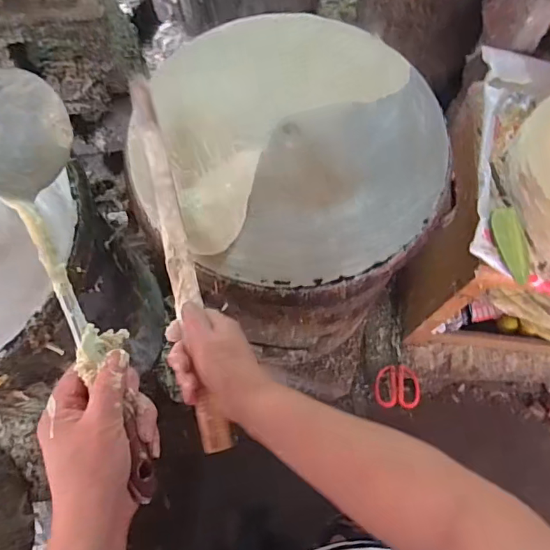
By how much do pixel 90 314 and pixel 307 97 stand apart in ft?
1.29

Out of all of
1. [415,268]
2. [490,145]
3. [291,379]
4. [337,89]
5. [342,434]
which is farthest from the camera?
[415,268]

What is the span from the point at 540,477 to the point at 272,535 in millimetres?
696

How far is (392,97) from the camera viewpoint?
59.7 centimetres

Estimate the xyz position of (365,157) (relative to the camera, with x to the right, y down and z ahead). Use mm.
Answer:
(108, -139, 572)

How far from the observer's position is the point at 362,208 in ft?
1.81

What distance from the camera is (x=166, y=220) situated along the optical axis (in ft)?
1.65

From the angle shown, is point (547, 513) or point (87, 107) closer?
point (87, 107)

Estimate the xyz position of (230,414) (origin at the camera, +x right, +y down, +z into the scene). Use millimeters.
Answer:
(-40, 125, 432)

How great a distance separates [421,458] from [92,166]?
3.723 feet

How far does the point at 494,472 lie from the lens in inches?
50.24

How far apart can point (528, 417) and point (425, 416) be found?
26.3 centimetres

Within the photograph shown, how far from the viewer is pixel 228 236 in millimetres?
527

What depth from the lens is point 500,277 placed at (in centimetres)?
71.2

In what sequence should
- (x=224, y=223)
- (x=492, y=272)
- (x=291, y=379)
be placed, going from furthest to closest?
(x=291, y=379) → (x=492, y=272) → (x=224, y=223)

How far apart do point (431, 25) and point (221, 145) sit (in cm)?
77.8

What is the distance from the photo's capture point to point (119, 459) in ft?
1.09

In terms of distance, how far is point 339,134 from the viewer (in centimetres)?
57.5

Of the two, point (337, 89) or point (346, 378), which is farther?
point (346, 378)

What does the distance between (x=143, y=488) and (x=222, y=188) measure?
319 millimetres

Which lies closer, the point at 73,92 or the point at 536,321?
the point at 73,92

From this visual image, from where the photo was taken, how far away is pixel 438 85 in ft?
3.90

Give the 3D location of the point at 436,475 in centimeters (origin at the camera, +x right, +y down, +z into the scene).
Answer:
(12.0, 14.8, 35.7)
